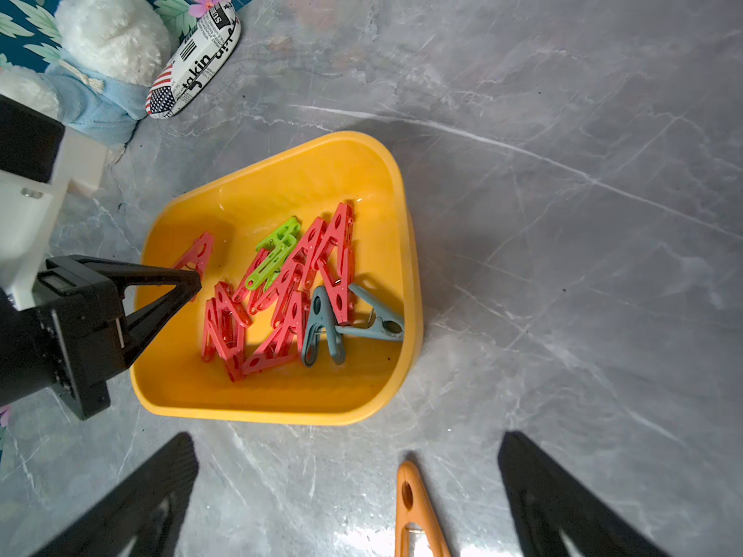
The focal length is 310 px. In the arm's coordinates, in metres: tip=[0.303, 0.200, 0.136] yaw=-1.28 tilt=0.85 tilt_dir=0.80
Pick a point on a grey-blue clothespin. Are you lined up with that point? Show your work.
Grey-blue clothespin: at (387, 327)
Going straight down, the gripper lands at: (436, 401)
Offset right in the picture ≈ -0.029 m
Offset up in the picture ≈ 0.045 m
Picture right, in the arm's axes = (cos(yaw), sin(yaw)) = (cos(-1.28), sin(-1.28)) = (0.287, -0.958)
Picture up, in the arm's axes = (-sin(yaw), cos(yaw)) = (0.958, 0.287)
Move = offset right * picture right + offset up * picture up = -0.029 * (0.287, -0.958) + 0.045 * (0.958, 0.287) = (0.035, 0.041) m
New position = tip + move = (0.303, 0.200) + (0.035, 0.041) = (0.338, 0.241) m
Length of the move = sqrt(0.035^2 + 0.041^2) = 0.054 m
Lined up (within 0.02 m)? 0.054 >= 0.02, so no
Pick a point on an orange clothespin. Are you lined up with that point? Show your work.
Orange clothespin: at (414, 505)
Going straight down, the gripper lands at: (436, 401)
Offset right in the picture ≈ -0.014 m
Offset up in the picture ≈ -0.053 m
Picture right, in the arm's axes = (cos(yaw), sin(yaw)) = (cos(-1.28), sin(-1.28)) = (0.287, -0.958)
Picture up, in the arm's axes = (-sin(yaw), cos(yaw)) = (0.958, 0.287)
Move = offset right * picture right + offset up * picture up = -0.014 * (0.287, -0.958) + (-0.053) * (0.958, 0.287) = (-0.055, -0.002) m
New position = tip + move = (0.303, 0.200) + (-0.055, -0.002) = (0.248, 0.198) m
Length of the move = sqrt((-0.055)^2 + (-0.002)^2) = 0.055 m
Lined up (within 0.02 m)? 0.055 >= 0.02, so no
